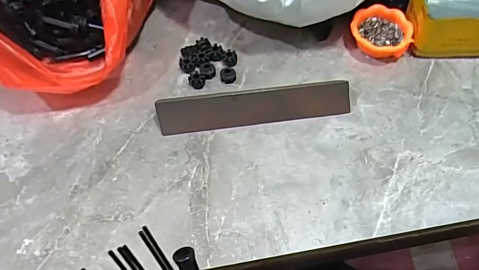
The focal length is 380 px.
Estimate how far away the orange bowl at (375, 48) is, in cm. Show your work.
Edges: (350, 31), (413, 31)
True span ~ 8.1 cm
Span in pixels = 413 - 350 = 63 px
Distance from the camera = focal length * true span / span in pixels = 380 * 8.1 / 63 = 48.9 cm
